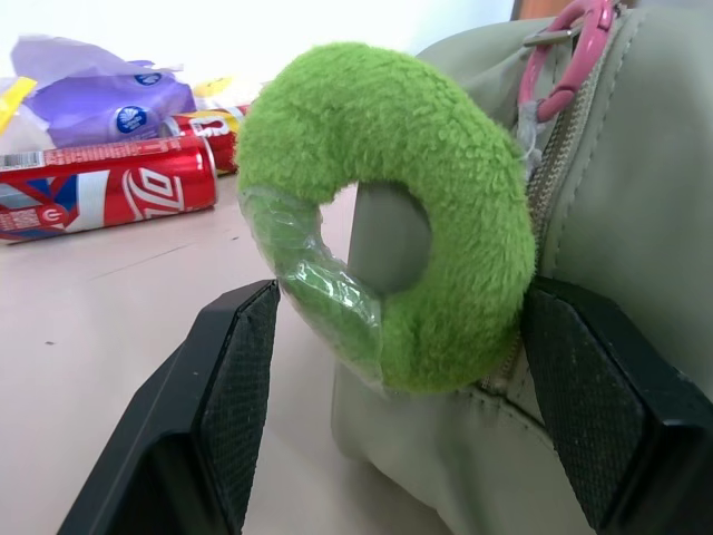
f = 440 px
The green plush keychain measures 7.5cm across.
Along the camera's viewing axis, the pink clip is 8.9cm out.
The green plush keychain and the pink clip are 4.2cm apart.
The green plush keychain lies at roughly 8.9cm from the camera.
